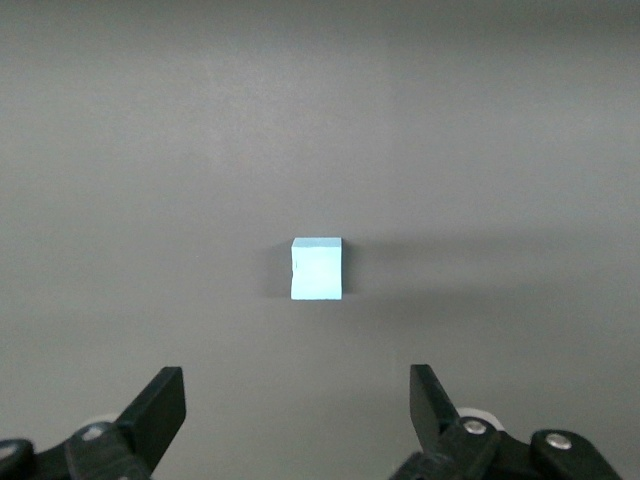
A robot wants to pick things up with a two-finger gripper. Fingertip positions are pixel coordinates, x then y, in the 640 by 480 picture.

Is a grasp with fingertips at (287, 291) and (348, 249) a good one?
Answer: Yes

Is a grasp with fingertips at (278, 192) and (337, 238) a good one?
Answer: No

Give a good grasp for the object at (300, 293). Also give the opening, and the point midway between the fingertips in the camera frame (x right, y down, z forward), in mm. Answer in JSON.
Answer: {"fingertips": [[286, 268], [349, 267]], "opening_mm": 75, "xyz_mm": [-6, 27, 457]}

